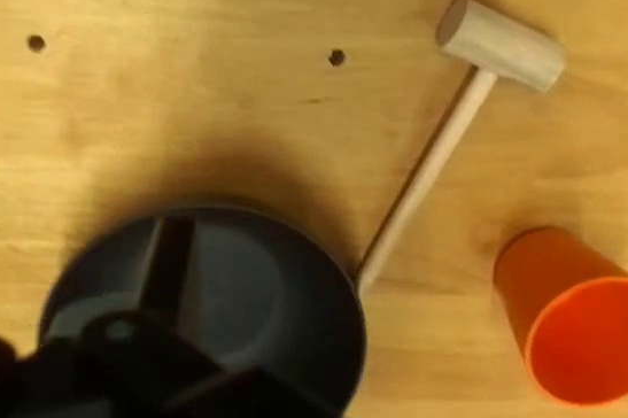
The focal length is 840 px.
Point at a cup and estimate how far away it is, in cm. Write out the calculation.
Position in the image: (594, 348)
Opposite edges: (546, 227), (614, 400)
Size in pixels = √((614 - 546)² + (400 - 227)²) = 186 px
Physical size ≈ 10.0 cm
Depth = focal length × physical size / size in pixels = 840 × 10.0 / 186 = 45.2 cm
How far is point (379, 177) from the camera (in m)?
0.484
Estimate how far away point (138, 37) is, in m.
0.447
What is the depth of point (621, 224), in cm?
50.4
